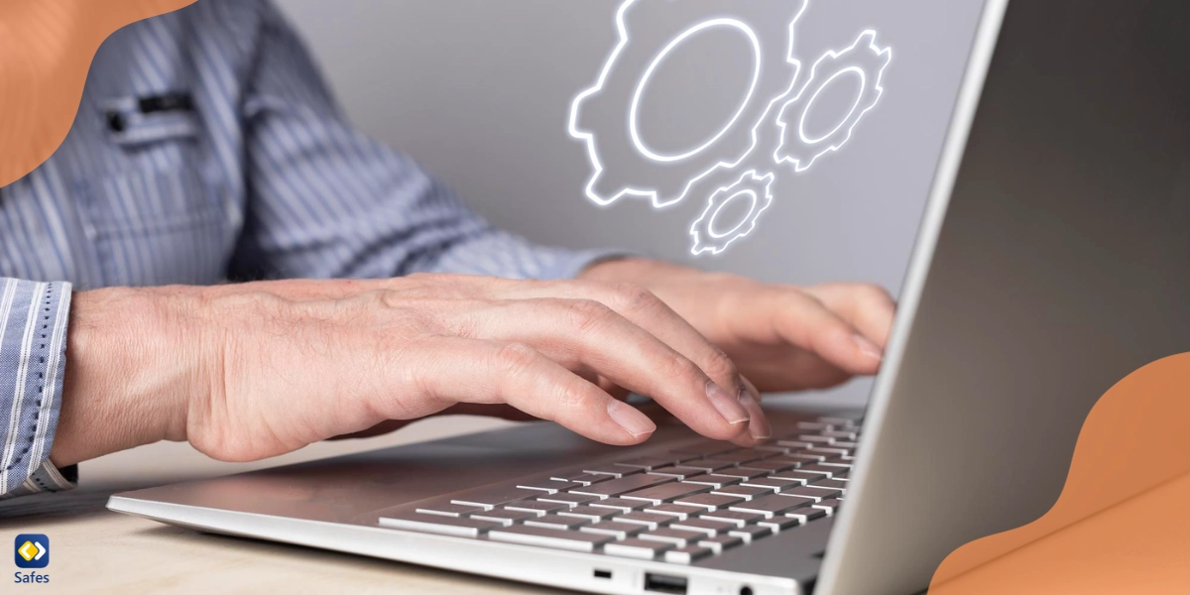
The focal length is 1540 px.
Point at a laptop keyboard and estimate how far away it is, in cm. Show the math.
Location: (658, 500)
Edges: (383, 525), (847, 475)
Span in the image = √((847 − 383)² + (525 − 475)²) = 467 px
Physical span ≈ 14.7 cm
Depth = focal length × physical span ÷ span in the image = 1540 × 14.7 ÷ 467 = 48.5 cm
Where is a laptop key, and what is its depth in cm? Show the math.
Location: (549, 537)
Edges: (488, 534), (613, 539)
Span in the image = √((613 − 488)² + (539 − 534)²) = 125 px
Physical span ≈ 3.6 cm
Depth = focal length × physical span ÷ span in the image = 1540 × 3.6 ÷ 125 = 44.4 cm
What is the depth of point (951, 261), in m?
0.381
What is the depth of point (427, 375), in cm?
54.6
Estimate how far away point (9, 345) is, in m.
0.525
